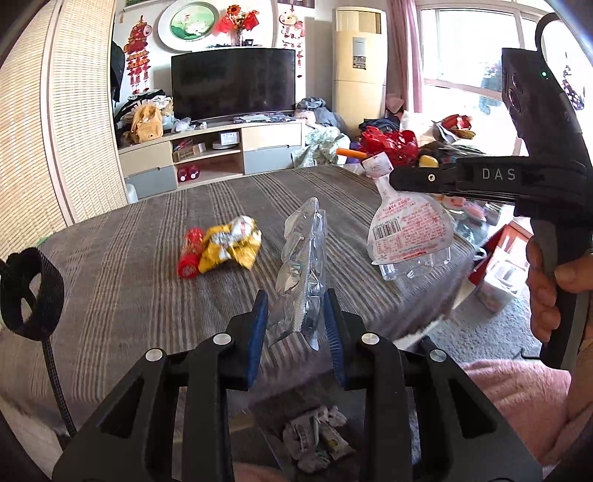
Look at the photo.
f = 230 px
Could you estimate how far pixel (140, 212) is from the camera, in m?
0.462 m from the camera.
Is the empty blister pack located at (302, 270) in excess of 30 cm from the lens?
no
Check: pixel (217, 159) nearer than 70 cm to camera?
no
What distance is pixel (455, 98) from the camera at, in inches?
Looks like 54.5 in.
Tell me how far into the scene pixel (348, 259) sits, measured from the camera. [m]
Maybe 0.323 m.
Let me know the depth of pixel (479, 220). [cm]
Approximately 44.3 cm.
